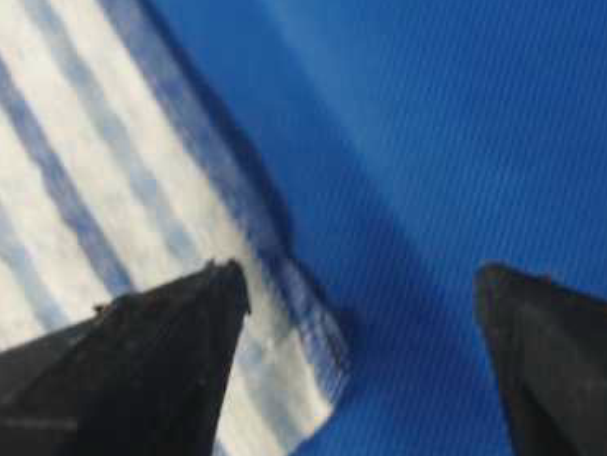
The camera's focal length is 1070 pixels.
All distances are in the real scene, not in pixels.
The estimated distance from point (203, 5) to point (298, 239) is 5cm.
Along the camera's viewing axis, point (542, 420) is 13cm out.
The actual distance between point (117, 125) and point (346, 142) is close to 4cm.
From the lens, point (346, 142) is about 20cm away.
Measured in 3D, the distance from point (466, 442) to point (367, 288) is 3cm.
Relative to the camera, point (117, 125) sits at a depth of 21cm.
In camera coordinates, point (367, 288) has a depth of 20cm.
